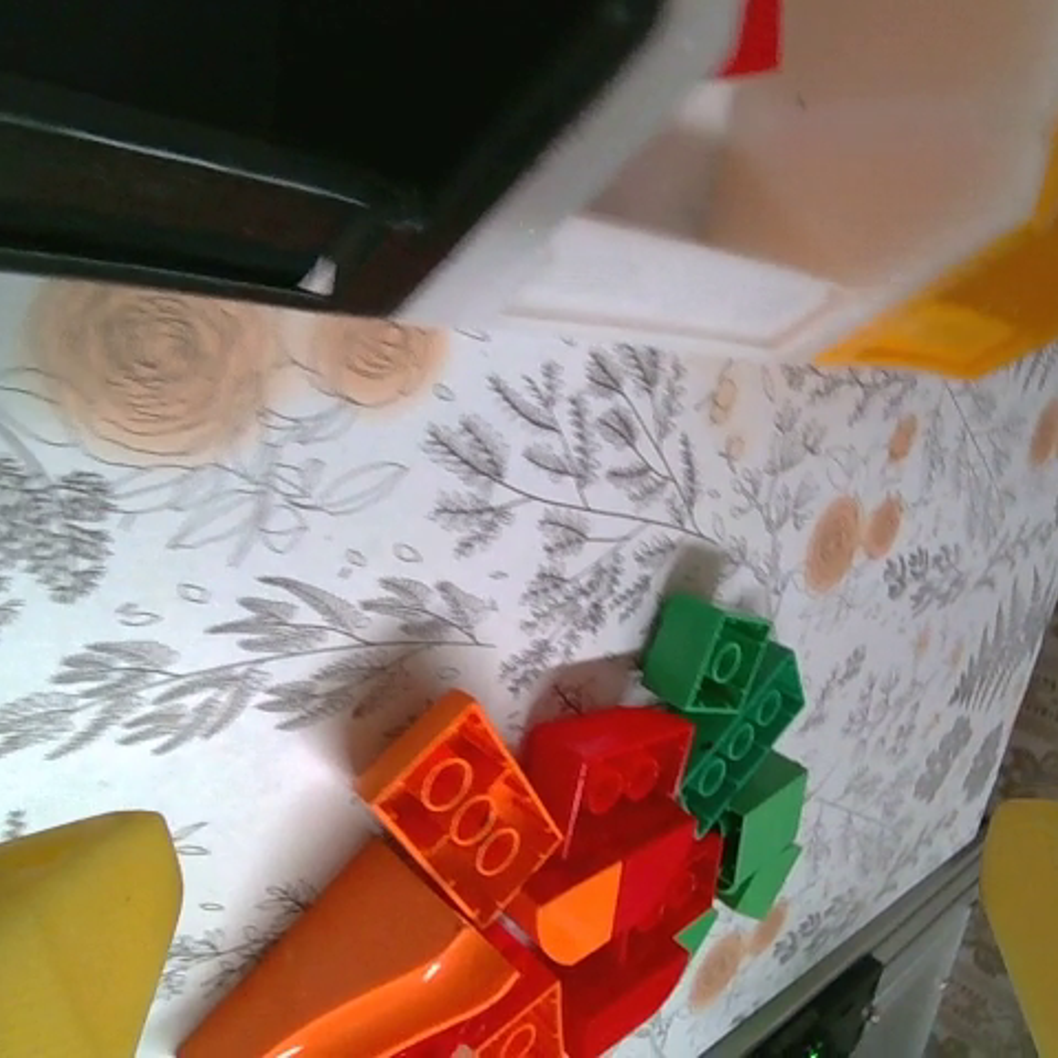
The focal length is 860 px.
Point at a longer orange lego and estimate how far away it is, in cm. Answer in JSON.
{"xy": [446, 787], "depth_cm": 19.6}
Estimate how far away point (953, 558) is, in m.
0.432
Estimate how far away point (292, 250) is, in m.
0.117
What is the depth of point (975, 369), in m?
0.293
